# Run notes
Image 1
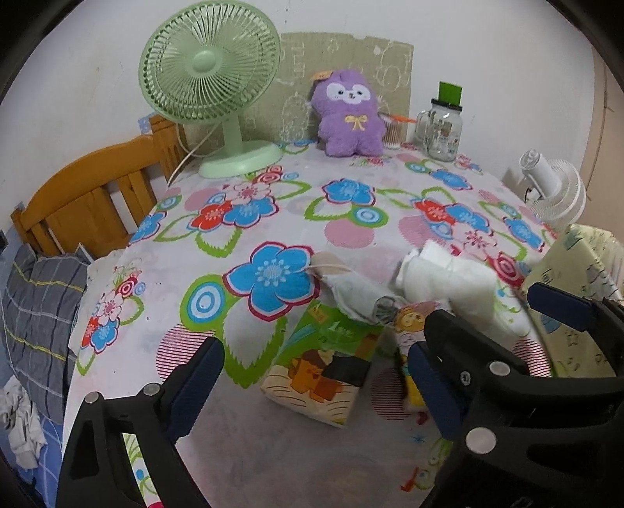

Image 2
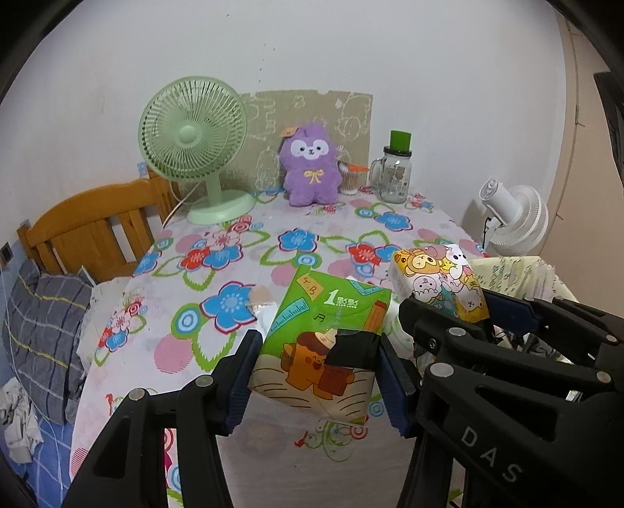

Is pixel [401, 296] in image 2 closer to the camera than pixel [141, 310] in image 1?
yep

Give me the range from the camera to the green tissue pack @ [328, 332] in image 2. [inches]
4.1 inches

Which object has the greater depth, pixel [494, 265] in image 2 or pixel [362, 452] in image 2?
pixel [494, 265] in image 2

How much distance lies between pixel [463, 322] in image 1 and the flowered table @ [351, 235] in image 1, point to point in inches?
7.2 inches

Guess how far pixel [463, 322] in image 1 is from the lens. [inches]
3.1 inches

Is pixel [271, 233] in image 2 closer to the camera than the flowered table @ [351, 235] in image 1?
nope

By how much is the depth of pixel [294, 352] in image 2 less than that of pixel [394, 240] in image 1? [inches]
5.8 inches

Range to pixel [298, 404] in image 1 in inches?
4.5 inches

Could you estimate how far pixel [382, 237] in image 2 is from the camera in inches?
17.4 inches

